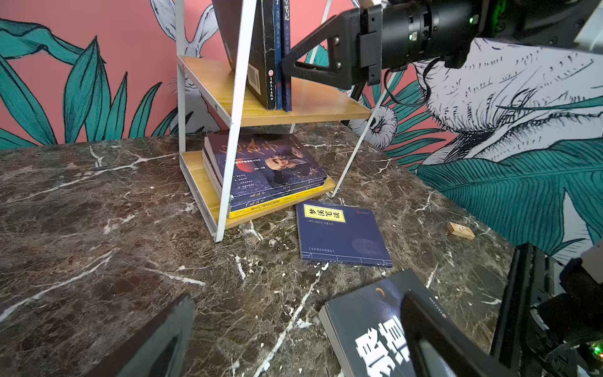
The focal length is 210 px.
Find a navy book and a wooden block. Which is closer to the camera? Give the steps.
Navy book: at (340, 234), depth: about 43.1 cm
Wooden block: at (457, 229), depth: about 54.9 cm
Compare the depths: 43.1 < 54.9
Closer to the camera: navy book
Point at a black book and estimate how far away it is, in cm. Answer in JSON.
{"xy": [359, 317], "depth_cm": 30.4}
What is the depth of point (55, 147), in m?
0.402
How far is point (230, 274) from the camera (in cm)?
31.9
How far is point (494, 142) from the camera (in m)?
0.634
